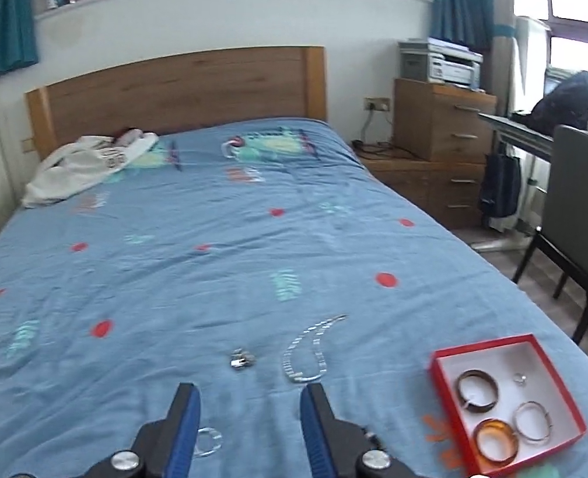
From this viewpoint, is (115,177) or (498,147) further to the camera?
(498,147)

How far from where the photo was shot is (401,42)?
1.837 m

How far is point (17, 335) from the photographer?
525 mm

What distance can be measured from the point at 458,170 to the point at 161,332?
6.093 ft

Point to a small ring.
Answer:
(520, 377)

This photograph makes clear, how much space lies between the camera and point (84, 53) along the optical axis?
144.4 cm

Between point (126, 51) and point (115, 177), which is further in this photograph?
point (126, 51)

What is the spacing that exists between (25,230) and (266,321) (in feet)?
3.125

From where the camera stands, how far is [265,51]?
66.24 inches

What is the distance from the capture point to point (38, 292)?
2.146ft

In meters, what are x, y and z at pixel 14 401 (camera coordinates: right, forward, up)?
(-0.439, 0.393, -0.239)

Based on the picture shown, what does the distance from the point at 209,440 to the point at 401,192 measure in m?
1.703

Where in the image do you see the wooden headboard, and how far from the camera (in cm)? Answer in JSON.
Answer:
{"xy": [186, 87], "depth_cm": 164.7}

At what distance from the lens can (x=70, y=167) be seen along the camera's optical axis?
128.3cm

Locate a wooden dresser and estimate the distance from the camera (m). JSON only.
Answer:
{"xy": [437, 140], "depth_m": 1.776}

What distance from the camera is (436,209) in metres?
1.962

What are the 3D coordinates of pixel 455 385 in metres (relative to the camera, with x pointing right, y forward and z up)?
(0.247, 0.463, -0.205)

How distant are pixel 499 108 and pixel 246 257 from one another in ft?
6.180

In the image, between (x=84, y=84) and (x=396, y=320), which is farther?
(x=84, y=84)

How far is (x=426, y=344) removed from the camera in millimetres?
543

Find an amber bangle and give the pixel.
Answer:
[496,439]

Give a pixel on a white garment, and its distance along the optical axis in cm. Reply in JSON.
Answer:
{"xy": [81, 166], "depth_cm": 128.2}

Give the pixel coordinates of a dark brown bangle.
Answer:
(478, 388)
